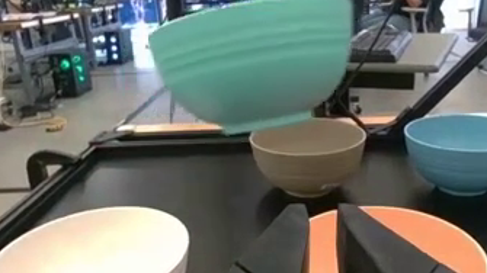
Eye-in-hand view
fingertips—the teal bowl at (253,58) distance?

19.5 centimetres

